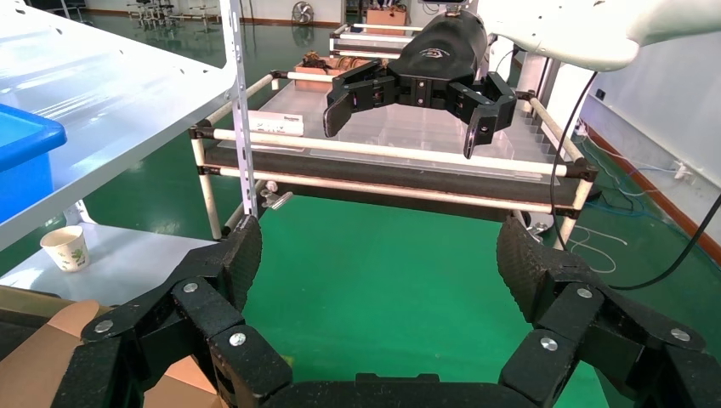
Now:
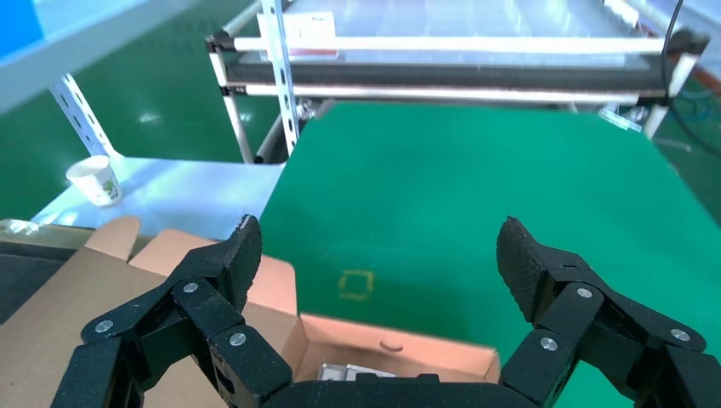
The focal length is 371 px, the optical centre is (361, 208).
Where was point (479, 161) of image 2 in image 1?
[401, 262]
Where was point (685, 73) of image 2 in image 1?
[585, 193]
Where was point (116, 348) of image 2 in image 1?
on the gripper
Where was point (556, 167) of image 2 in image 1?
[463, 271]
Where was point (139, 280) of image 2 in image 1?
hidden
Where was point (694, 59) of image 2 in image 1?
[590, 183]
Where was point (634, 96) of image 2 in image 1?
[548, 208]
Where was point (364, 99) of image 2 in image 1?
[323, 188]
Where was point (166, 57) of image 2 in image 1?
hidden
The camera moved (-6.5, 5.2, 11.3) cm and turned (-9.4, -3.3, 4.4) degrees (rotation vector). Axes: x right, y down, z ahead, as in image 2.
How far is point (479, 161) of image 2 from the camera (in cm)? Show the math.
Same point in image 1: (401, 262)
Lens distortion: small
With the camera's turn undone = (401, 262) rotated by (9.4, 3.3, -4.4) degrees = (424, 197)
Shift in x = 424 - 479 = -55 px
Pixels from centre = 424 - 361 = 63 px
Depth = (focal length * move right - pixels from centre * move ahead) / shift = (371 * (-6.5) - 63 * 11.3) / (-55) = (-2411.5 - 711.9) / (-55) = -3123.4 / (-55) = 56.8 cm
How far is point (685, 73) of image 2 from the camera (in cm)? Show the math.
Same point in image 1: (585, 193)
Lens distortion: small
With the camera's turn undone = (585, 193) rotated by (9.4, 3.3, -4.4) degrees = (617, 110)
Shift in x = 617 - 685 = -68 px
Pixels from centre = 617 - 361 = 256 px
Depth = (focal length * move right - pixels from centre * move ahead) / shift = (371 * (-6.5) - 256 * 11.3) / (-68) = (-2411.5 - 2892.8) / (-68) = -5304.3 / (-68) = 78.0 cm
